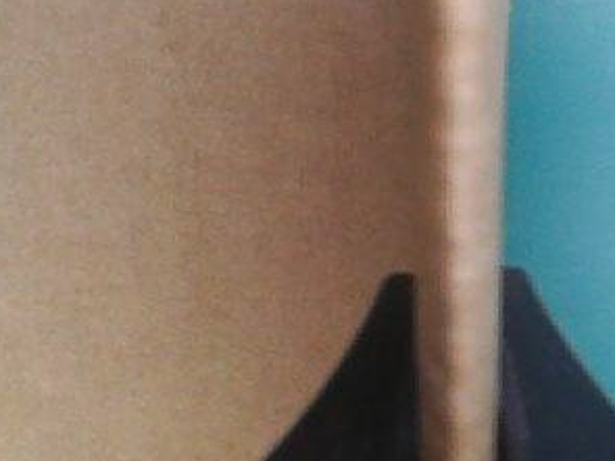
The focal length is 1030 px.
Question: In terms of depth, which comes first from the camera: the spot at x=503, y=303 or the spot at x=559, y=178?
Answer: Closer: the spot at x=503, y=303

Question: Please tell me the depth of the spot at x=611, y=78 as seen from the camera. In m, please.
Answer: Roughly 0.200 m from the viewpoint.

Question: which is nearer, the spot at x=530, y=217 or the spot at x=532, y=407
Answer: The spot at x=532, y=407 is in front.

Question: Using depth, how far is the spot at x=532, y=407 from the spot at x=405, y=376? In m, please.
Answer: Around 0.012 m, point to point.

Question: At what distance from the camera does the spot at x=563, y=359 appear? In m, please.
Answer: The depth is 0.098 m.

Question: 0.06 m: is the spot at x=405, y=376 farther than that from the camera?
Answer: yes

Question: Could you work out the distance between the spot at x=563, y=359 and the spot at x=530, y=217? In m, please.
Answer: I get 0.117 m.

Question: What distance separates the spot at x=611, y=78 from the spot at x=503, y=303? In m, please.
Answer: Best guess: 0.106 m.

